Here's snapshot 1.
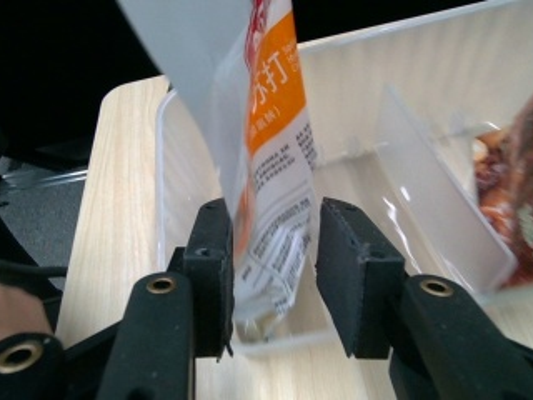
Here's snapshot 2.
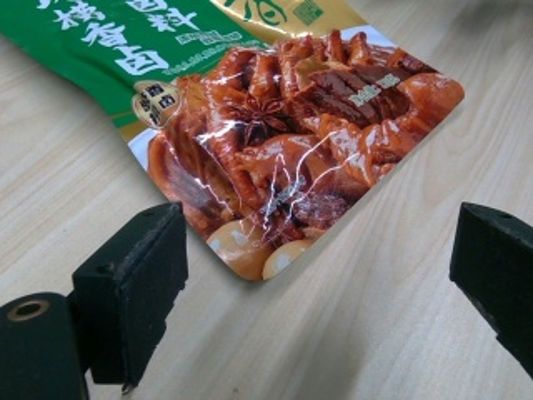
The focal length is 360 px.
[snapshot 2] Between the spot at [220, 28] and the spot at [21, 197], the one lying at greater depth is the spot at [220, 28].
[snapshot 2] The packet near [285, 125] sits 6.4 in from the camera.
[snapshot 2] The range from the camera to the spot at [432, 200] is 6.4 in.
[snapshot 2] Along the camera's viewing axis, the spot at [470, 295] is 3.4 in out.
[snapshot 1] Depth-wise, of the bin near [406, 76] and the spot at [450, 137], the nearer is the bin near [406, 76].
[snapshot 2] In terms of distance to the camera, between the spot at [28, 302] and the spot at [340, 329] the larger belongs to the spot at [340, 329].
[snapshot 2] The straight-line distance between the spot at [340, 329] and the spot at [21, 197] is 5.3 in.
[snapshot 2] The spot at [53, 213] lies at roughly 5.8 in from the camera.
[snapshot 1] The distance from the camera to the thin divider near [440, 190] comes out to 8.4 in.
